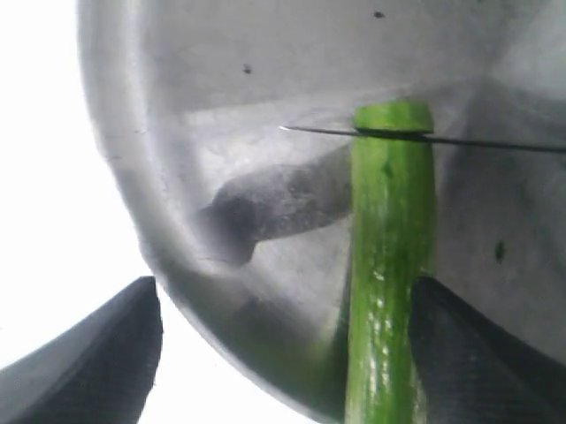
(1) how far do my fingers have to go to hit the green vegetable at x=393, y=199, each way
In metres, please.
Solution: Right 0.029 m, then up 0.028 m, then forward 0.011 m
